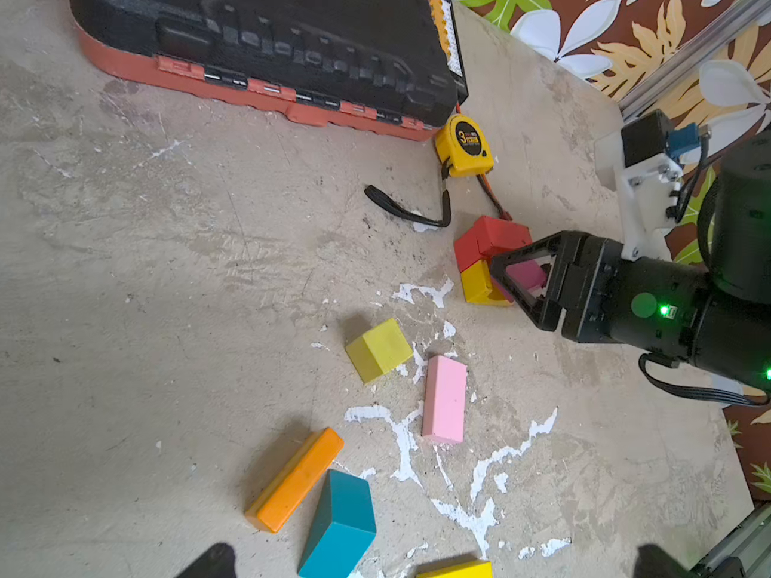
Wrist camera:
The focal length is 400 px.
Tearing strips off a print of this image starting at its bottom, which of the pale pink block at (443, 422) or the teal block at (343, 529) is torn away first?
the teal block
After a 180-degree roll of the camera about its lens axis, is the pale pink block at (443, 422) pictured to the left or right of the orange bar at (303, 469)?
left
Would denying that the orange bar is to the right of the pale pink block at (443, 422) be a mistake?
no
